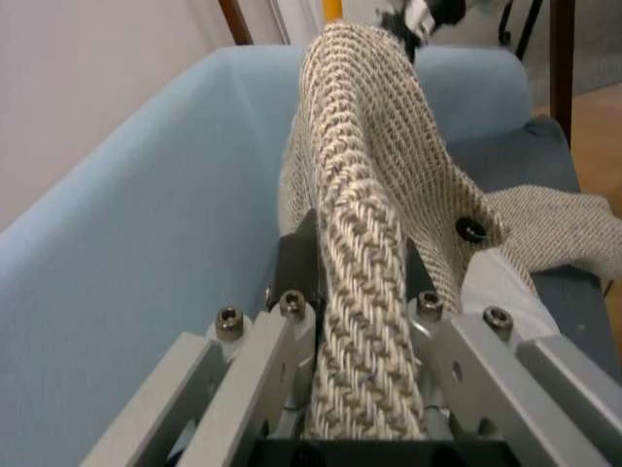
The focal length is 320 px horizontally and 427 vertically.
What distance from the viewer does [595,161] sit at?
1.05 meters

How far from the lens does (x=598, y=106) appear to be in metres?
1.17

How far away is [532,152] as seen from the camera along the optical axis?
580 millimetres

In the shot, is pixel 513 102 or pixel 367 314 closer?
pixel 367 314

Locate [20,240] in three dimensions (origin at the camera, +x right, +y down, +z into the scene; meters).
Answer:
(-0.409, 0.009, 0.449)

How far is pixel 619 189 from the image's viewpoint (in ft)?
3.13

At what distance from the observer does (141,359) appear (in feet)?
1.73

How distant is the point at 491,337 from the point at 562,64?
0.98 metres

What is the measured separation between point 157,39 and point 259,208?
1.355 ft

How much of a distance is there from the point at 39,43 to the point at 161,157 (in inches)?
10.34

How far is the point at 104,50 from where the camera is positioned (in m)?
0.69

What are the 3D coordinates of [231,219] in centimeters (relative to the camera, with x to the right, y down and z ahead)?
(-17.7, -2.4, 74.0)

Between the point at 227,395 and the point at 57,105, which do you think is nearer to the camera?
the point at 227,395

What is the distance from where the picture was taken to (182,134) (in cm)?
66.4

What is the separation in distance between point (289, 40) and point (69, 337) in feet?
3.52

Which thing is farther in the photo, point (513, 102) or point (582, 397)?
point (513, 102)

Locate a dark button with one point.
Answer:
(470,230)

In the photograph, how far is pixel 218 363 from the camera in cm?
8.6
